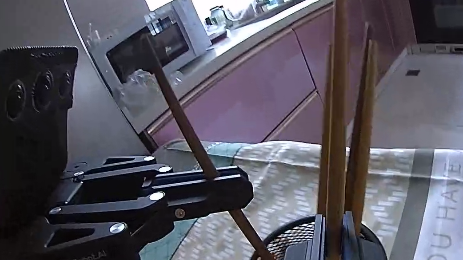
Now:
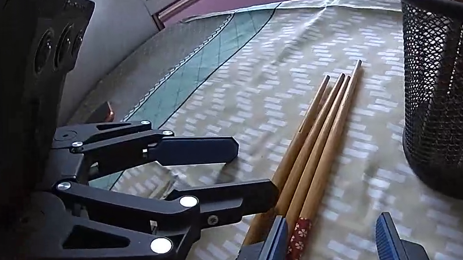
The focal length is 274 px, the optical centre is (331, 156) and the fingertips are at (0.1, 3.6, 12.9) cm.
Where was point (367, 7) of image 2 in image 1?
[301, 164]
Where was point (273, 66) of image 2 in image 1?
[230, 234]
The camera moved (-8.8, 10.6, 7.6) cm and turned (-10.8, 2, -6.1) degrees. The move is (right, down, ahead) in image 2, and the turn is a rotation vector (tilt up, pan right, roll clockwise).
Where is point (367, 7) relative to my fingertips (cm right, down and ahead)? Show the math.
Match in image 1: (301, 164)
Lens distortion: too large to triangulate
Depth ≈ 27.4 cm
Right of the camera ≈ 4.1 cm
Down from the camera ≈ -16.8 cm
Offset = (right, down, depth) − fingertips = (4.1, -16.8, 27.4) − (0.1, 3.6, 12.9) = (4.0, -20.4, 14.5) cm
Is that point where the fingertips would close? no
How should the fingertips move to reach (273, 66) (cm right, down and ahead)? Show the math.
Match in image 1: (230, 234)
Lens distortion: too large to triangulate
Depth ≈ 24.4 cm
Right of the camera ≈ -5.4 cm
Down from the camera ≈ -8.4 cm
Offset = (right, down, depth) − fingertips = (-5.4, -8.4, 24.4) − (0.1, 3.6, 12.9) = (-5.5, -12.0, 11.5) cm
Is that point where the fingertips would close? no
